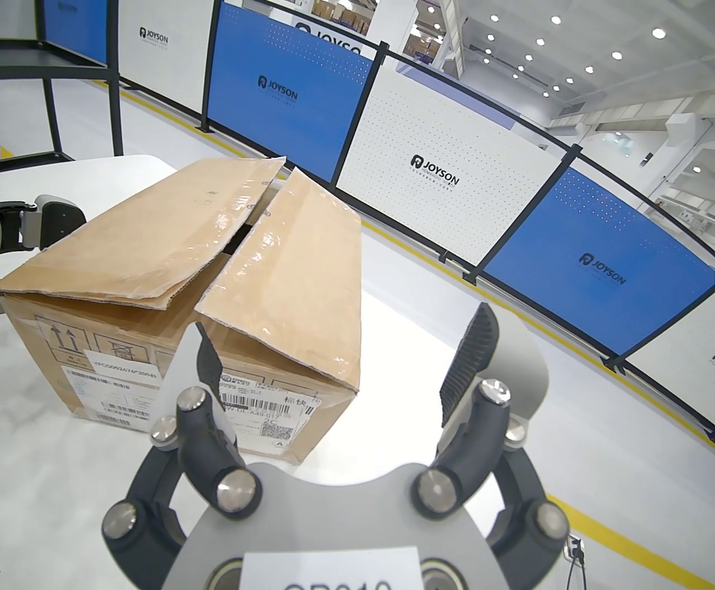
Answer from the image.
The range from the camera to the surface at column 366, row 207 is 247 centimeters.
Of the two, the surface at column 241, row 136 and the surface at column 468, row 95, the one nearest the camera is the surface at column 468, row 95.
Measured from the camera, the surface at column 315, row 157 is 240 centimeters away.
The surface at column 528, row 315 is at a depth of 224 centimeters.
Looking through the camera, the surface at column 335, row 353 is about 22 centimeters away.
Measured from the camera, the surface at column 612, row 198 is 173 centimeters away.
